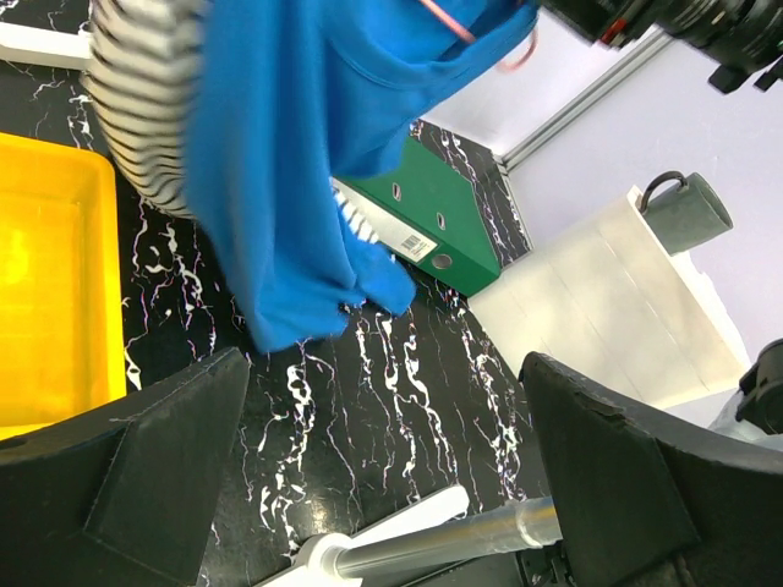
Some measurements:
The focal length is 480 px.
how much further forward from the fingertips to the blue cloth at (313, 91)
0.226 metres
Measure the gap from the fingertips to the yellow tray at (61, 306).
0.374 metres
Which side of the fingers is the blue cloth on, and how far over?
left by 0.052 metres
